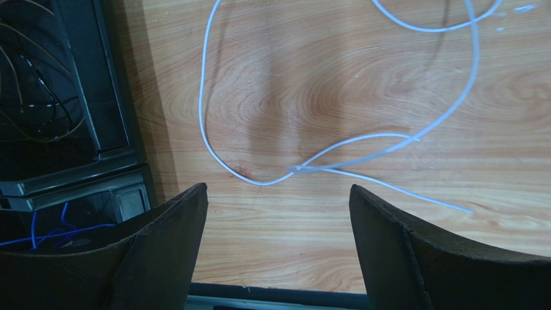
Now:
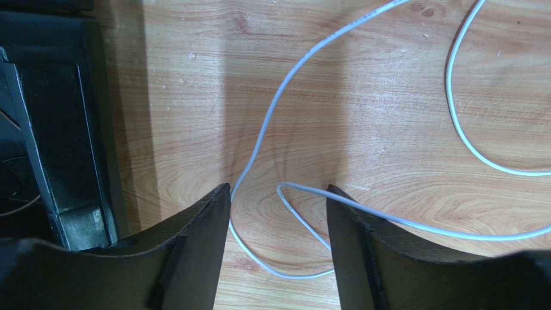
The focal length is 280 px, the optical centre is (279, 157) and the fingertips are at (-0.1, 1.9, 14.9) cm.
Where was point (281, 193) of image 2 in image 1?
[253, 94]
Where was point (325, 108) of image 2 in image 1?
[269, 11]
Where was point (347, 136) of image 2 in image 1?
[290, 31]
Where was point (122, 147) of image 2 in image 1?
[135, 78]
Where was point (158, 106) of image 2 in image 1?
[154, 38]
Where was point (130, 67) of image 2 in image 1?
[132, 11]
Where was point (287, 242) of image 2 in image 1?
[268, 142]
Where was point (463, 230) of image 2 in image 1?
[414, 102]
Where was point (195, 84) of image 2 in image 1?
[176, 14]
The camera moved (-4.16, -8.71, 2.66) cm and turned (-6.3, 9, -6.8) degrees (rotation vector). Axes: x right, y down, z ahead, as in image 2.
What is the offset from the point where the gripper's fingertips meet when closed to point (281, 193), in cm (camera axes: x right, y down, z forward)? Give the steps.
Same point in image 1: (253, 94)
Lens distortion: small
Without the rotation = (253, 94) rotated by (6.3, -9, 6.8) degrees = (216, 53)
Shift in y = 53 - 193 = -140 px
Pixels from centre = 53 - 157 = -104 px
Depth = (focal length * move down - pixels from centre * move ahead) / shift = (280 * (-8.71) - (-104) * 2.66) / (-140) = (-2438.8 - (-276.64)) / (-140) = -2162.16 / (-140) = 15.4 cm
Right of the camera = (x - centre x) * depth / focal length = (281 - 279) * 15.4 / 280 = 0.1 cm
Down from the camera = (y - centre y) * depth / focal length = (193 - 157) * 15.4 / 280 = 2.0 cm
Offset = (right, down, depth) - fingertips = (0.1, 2.0, 15.4) - (-0.1, 1.9, 14.9) = (0.2, 0.1, 0.5) cm
Between the fingers? yes
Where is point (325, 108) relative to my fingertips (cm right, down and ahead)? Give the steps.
Same point in image 1: (269, 11)
Lens distortion: small
Without the rotation = (269, 11) rotated by (6.3, -9, 6.8) degrees = (243, -36)
Shift in y = -36 - 108 = -144 px
Pixels from centre = -36 - 157 = -193 px
Depth = (focal length * move down - pixels from centre * move ahead) / shift = (280 * (-8.71) - (-193) * 2.66) / (-144) = (-2438.8 - (-513.38)) / (-144) = -1925.42 / (-144) = 13.4 cm
Right of the camera = (x - centre x) * depth / focal length = (325 - 279) * 13.4 / 280 = 2.2 cm
Down from the camera = (y - centre y) * depth / focal length = (108 - 157) * 13.4 / 280 = -2.3 cm
Offset = (right, down, depth) - fingertips = (2.2, -2.3, 13.4) - (-0.1, 1.9, 14.9) = (2.3, -4.2, -1.5) cm
Between the fingers? no
